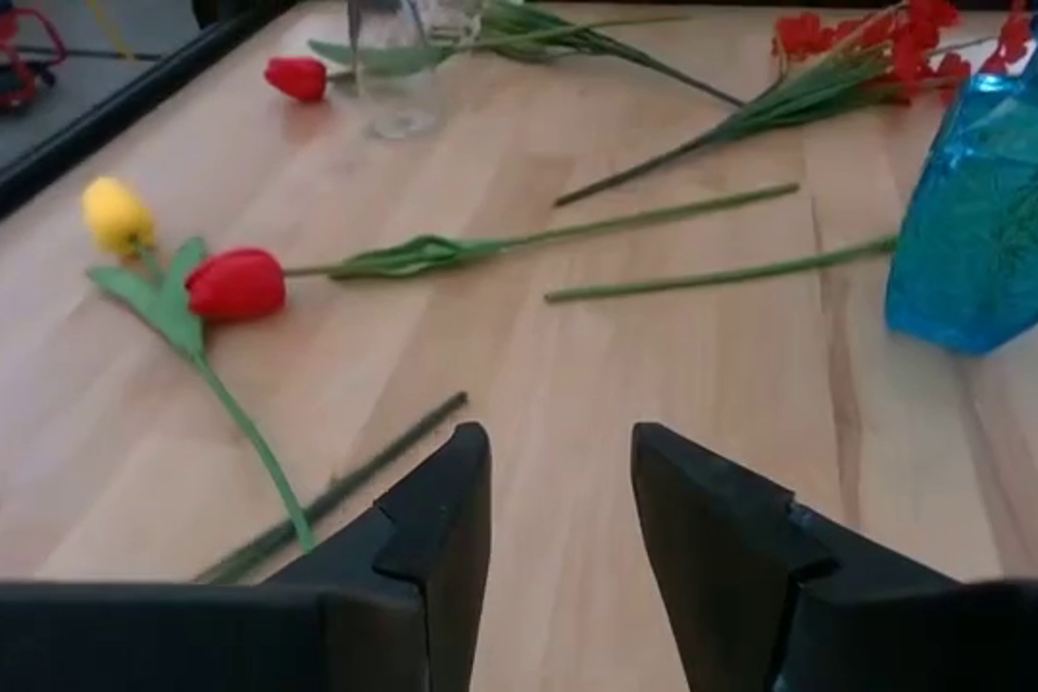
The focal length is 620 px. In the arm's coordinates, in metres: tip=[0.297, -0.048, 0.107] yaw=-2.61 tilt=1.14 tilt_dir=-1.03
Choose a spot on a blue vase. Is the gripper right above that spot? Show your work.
Blue vase: pixel (1002, 252)
Going straight down, the gripper lands at: (547, 688)
Error right in the image ≈ 0.179 m
Error up in the image ≈ 0.129 m
Image right, in the arm's axes = (cos(yaw), sin(yaw)) = (cos(-2.61), sin(-2.61)) = (-0.862, -0.507)
Image up, in the arm's axes = (-sin(yaw), cos(yaw)) = (0.507, -0.862)
Move = error right × image right + error up × image up = 0.179 × (-0.862, -0.507) + 0.129 × (0.507, -0.862) = (-0.089, -0.202) m
Goal = tip + move = (0.297, -0.048) + (-0.089, -0.202) = (0.208, -0.250) m
Distance to move = √((-0.089)² + (-0.202)²) = 0.221 m
Lined up (within 0.02 m)? 0.221 ≥ 0.02, so no
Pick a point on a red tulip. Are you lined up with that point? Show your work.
Red tulip: pixel (237, 285)
Going straight down, the gripper lands at: (547, 688)
Error right in the image ≈ -0.142 m
Error up in the image ≈ 0.175 m
Image right, in the arm's axes = (cos(yaw), sin(yaw)) = (cos(-2.61), sin(-2.61)) = (-0.862, -0.507)
Image up, in the arm's axes = (-sin(yaw), cos(yaw)) = (0.507, -0.862)
Move = error right × image right + error up × image up = -0.142 × (-0.862, -0.507) + 0.175 × (0.507, -0.862) = (0.211, -0.079) m
Goal = tip + move = (0.297, -0.048) + (0.211, -0.079) = (0.508, -0.127) m
Distance to move = √(0.211² + (-0.079)²) = 0.225 m
Lined up (within 0.02 m)? 0.225 ≥ 0.02, so no
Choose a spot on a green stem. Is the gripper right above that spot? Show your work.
Green stem: pixel (241, 420)
Going straight down, the gripper lands at: (547, 688)
Error right in the image ≈ -0.126 m
Error up in the image ≈ 0.107 m
Image right, in the arm's axes = (cos(yaw), sin(yaw)) = (cos(-2.61), sin(-2.61)) = (-0.862, -0.507)
Image up, in the arm's axes = (-sin(yaw), cos(yaw)) = (0.507, -0.862)
Move = error right × image right + error up × image up = -0.126 × (-0.862, -0.507) + 0.107 × (0.507, -0.862) = (0.163, -0.028) m
Goal = tip + move = (0.297, -0.048) + (0.163, -0.028) = (0.460, -0.076) m
Distance to move = √(0.163² + (-0.028)²) = 0.165 m
Lined up (within 0.02 m)? 0.165 ≥ 0.02, so no
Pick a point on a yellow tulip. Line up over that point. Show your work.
Yellow tulip: pixel (118, 214)
Going straight down, the gripper lands at: (547, 688)
Error right in the image ≈ -0.229 m
Error up in the image ≈ 0.238 m
Image right, in the arm's axes = (cos(yaw), sin(yaw)) = (cos(-2.61), sin(-2.61)) = (-0.862, -0.507)
Image up, in the arm's axes = (-sin(yaw), cos(yaw)) = (0.507, -0.862)
Move = error right × image right + error up × image up = -0.229 × (-0.862, -0.507) + 0.238 × (0.507, -0.862) = (0.318, -0.089) m
Goal = tip + move = (0.297, -0.048) + (0.318, -0.089) = (0.615, -0.137) m
Distance to move = √(0.318² + (-0.089)²) = 0.330 m
Lined up before moving (within 0.02 m)? 0.330 ≥ 0.02, so no
